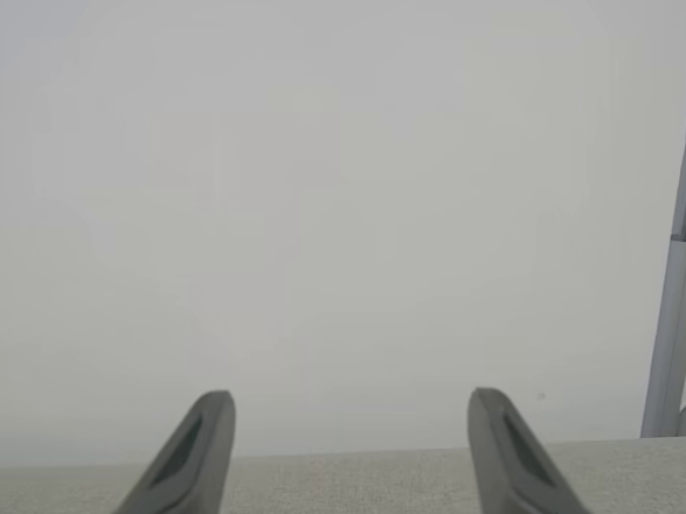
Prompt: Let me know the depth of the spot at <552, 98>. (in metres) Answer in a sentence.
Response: The spot at <552, 98> has a depth from the camera of 0.504 metres.

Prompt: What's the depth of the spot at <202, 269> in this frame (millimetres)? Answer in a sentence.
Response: From the lens, the spot at <202, 269> is about 548 millimetres away.

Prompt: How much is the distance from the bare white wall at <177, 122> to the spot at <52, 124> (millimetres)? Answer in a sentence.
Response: Taking depth into account, the bare white wall at <177, 122> and the spot at <52, 124> are 109 millimetres apart.

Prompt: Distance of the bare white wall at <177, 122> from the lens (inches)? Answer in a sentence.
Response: The bare white wall at <177, 122> sits 20.1 inches from the camera.

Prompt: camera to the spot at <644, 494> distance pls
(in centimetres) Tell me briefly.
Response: The depth of the spot at <644, 494> is 36.9 centimetres.

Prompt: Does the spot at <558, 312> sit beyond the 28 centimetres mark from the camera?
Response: Yes

